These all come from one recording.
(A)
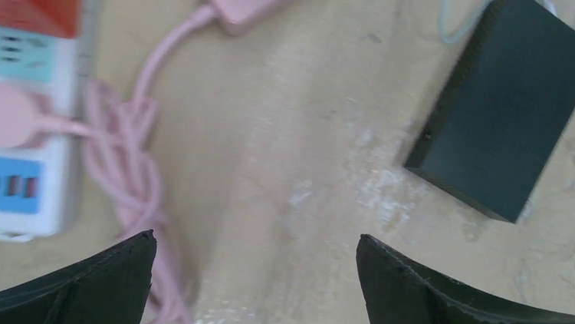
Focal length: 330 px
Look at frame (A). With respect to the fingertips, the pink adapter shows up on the left side of the frame.
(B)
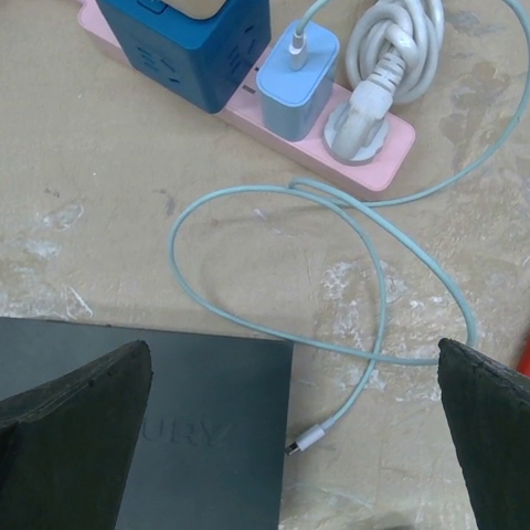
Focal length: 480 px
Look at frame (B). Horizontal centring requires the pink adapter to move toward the left.
